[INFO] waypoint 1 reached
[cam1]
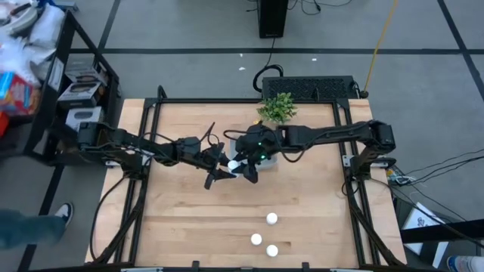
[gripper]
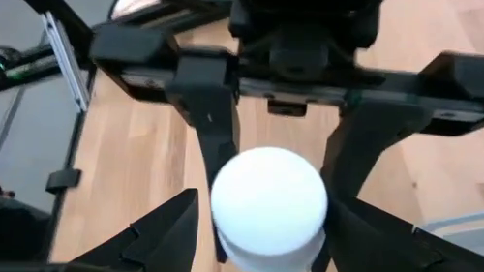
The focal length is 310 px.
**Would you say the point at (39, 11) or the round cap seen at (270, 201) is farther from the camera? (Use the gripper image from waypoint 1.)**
The point at (39, 11).

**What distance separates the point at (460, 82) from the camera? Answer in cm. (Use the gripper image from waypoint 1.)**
About 12.1 cm.

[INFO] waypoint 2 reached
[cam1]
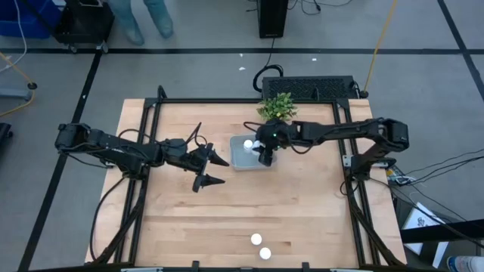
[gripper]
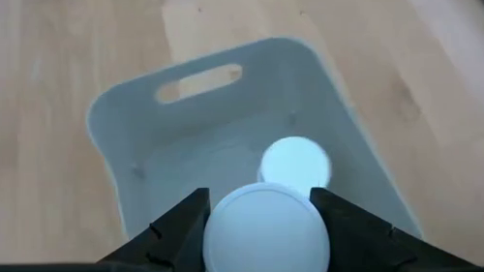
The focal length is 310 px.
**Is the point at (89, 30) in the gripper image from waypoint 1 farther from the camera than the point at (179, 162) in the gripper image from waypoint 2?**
Yes.

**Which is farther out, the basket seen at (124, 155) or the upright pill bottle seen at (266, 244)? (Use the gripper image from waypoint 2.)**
The basket.

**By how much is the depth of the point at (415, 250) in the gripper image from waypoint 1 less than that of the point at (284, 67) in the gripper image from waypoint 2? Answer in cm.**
14.4 cm.

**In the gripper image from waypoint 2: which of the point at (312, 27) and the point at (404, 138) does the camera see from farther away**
The point at (312, 27).

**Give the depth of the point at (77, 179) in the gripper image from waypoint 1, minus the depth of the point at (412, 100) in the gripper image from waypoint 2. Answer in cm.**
15.1 cm.

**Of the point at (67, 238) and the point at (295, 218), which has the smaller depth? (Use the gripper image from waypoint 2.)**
The point at (295, 218).

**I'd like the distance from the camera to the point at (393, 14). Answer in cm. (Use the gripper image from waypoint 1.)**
About 37.4 cm.

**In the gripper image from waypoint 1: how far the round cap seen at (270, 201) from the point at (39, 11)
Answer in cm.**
About 50.9 cm.

